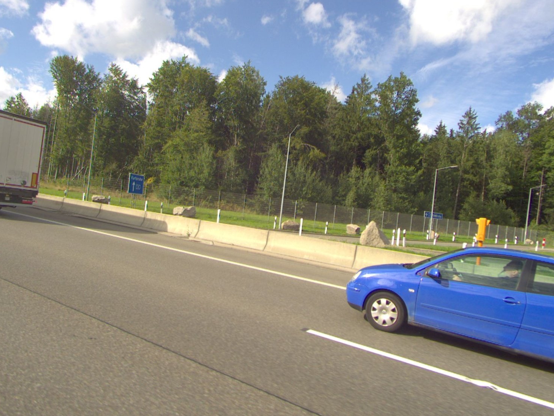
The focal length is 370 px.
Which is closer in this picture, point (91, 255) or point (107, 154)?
point (91, 255)

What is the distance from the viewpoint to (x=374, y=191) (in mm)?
54244

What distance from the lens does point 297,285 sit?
841 centimetres

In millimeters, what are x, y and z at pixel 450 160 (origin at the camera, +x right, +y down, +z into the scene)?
(35669, -9347, 77561)

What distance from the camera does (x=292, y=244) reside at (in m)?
13.8

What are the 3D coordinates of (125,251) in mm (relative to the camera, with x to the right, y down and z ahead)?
(-4072, 1118, 9835)

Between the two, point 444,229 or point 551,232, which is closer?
point 444,229

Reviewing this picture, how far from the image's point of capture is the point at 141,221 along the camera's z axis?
17818 mm

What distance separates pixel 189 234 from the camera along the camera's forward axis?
632 inches

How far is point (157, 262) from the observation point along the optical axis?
8.84m

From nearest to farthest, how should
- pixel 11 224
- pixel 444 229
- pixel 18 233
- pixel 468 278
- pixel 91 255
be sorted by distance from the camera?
1. pixel 468 278
2. pixel 91 255
3. pixel 18 233
4. pixel 11 224
5. pixel 444 229

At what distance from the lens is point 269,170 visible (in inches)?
1871

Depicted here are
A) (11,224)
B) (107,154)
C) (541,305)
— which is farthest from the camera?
(107,154)

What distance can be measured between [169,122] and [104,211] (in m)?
52.0

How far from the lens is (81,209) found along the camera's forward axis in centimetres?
2036

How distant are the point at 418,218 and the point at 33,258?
2303 inches

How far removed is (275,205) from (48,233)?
39.1m

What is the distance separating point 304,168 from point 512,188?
53.1m

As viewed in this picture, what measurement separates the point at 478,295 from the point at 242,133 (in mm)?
56600

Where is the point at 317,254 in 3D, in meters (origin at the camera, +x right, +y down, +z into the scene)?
(1.44, 1.59, 13.19)

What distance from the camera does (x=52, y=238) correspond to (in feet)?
33.7

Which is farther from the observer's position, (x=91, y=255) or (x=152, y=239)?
(x=152, y=239)

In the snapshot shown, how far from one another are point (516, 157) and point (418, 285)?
90.2 meters
